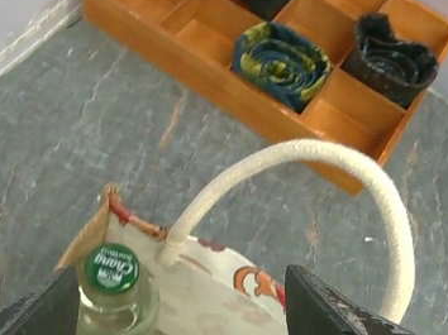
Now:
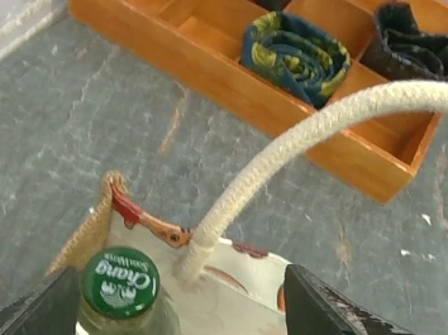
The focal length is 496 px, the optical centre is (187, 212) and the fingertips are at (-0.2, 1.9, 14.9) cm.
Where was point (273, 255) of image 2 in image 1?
[229, 250]
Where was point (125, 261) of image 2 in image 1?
[115, 254]
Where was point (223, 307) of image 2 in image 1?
[196, 285]
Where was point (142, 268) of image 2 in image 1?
[127, 259]
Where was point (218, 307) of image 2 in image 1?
[192, 285]
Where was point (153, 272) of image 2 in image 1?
[135, 261]
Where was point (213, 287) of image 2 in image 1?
[187, 270]
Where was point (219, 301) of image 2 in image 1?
[192, 280]
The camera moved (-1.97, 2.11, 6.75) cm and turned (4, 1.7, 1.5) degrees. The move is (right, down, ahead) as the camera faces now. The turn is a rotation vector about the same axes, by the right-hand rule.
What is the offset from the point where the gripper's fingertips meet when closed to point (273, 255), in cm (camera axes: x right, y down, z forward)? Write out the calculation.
In image 1: (229, 250)
Lens distortion: small
With the camera's turn undone = (229, 250) rotated by (-4, -1.7, -1.5) degrees = (216, 284)
Disparity in x = 216 - 273 = -57 px
Pixels from centre = 216 - 187 = 29 px
Depth = (focal length × move right - pixels from centre × move ahead) / disparity = (496 × (-1.97) - 29 × 6.75) / (-57) = (-977.12 - 195.75) / (-57) = -1172.87 / (-57) = 20.6 cm
Right of the camera = (x - centre x) × depth / focal length = (273 - 187) × 20.6 / 496 = 3.6 cm
Down from the camera = (y - centre y) × depth / focal length = (255 - 212) × 20.6 / 496 = 1.8 cm
Offset = (right, down, depth) - fingertips = (3.6, 1.8, 20.6) - (-0.2, 1.9, 14.9) = (3.8, -0.1, 5.7) cm
Between the fingers? no
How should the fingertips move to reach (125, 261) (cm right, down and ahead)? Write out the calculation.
In image 1: (115, 254)
Lens distortion: small
With the camera's turn undone = (115, 254) rotated by (-4, -1.7, -1.5) degrees = (101, 292)
Disparity in y = 292 - 261 = 31 px
Pixels from centre = 292 - 212 = 80 px
Depth = (focal length × move down - pixels from centre × move ahead) / disparity = (496 × 2.11 - 80 × 6.75) / 31 = (1046.56 - 540) / 31 = 506.56 / 31 = 16.3 cm
Right of the camera = (x - centre x) × depth / focal length = (125 - 187) × 16.3 / 496 = -2.0 cm
Down from the camera = (y - centre y) × depth / focal length = (261 - 212) × 16.3 / 496 = 1.6 cm
Offset = (right, down, depth) - fingertips = (-2.0, 1.6, 16.3) - (-0.2, 1.9, 14.9) = (-1.8, -0.3, 1.4) cm
Between the fingers? maybe
